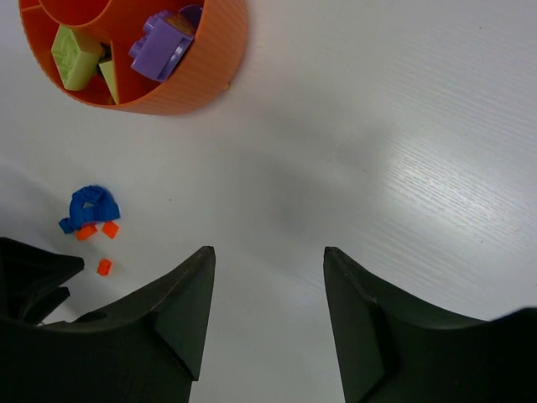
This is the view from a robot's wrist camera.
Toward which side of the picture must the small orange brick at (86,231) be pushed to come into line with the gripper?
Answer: right
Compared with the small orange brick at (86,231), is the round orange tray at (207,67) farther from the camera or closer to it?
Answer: closer
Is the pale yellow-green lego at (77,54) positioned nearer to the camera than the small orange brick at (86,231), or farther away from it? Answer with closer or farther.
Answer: closer
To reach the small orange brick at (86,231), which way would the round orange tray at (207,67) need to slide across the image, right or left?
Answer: left
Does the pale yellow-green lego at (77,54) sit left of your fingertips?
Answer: yes
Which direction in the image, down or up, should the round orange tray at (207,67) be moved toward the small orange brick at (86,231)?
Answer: down
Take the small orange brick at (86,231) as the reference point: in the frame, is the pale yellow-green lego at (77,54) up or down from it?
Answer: up
